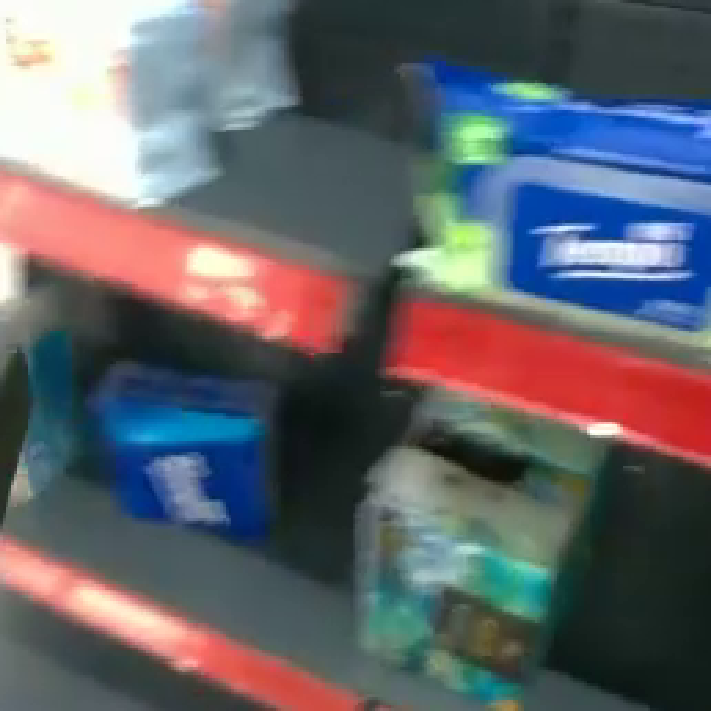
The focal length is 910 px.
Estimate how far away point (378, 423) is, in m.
0.973
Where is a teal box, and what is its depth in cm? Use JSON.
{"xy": [469, 522], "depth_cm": 61.9}
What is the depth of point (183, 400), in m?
0.808
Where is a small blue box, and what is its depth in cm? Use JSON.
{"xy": [183, 423], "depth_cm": 80.8}
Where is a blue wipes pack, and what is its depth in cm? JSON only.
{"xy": [660, 213], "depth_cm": 37.9}
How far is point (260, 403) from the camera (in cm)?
81.1
